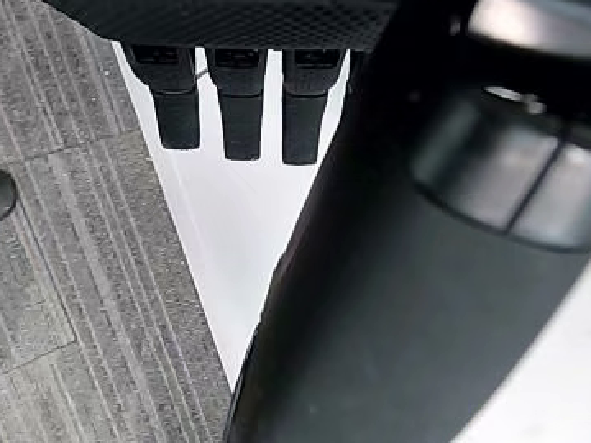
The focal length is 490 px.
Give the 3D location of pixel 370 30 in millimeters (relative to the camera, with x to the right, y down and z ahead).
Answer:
(12, -32, 79)

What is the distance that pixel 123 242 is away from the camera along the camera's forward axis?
23.88 inches

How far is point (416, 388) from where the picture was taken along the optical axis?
0.06m

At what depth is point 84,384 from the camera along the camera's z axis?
1.956 ft

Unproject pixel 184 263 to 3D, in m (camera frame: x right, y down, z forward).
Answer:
(-0.145, 0.054, 0.644)

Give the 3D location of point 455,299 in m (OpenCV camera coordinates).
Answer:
(0.017, 0.008, 0.053)

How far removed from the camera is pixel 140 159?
610 millimetres

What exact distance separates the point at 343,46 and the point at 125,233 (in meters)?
0.57

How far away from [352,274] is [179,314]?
0.62 meters

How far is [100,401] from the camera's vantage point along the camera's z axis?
1.986ft

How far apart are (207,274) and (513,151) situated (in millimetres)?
541

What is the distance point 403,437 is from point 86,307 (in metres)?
0.59

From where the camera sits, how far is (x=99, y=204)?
0.59 meters

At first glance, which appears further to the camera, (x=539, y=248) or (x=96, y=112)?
(x=96, y=112)

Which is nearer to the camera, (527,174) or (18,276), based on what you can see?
(527,174)

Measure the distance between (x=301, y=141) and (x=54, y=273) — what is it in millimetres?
508

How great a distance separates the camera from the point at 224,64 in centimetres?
11.6

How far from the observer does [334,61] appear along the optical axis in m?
0.11

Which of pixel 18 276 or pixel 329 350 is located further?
pixel 18 276

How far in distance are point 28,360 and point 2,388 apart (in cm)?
3.8

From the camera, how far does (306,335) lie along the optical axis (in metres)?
0.06
